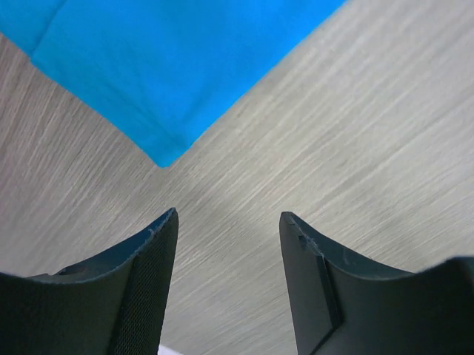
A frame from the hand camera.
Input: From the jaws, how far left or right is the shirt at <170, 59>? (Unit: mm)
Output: Left: 40 millimetres.
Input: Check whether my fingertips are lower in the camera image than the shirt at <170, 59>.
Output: Yes.
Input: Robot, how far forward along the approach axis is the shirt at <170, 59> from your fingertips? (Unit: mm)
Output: Approx. 103 millimetres.
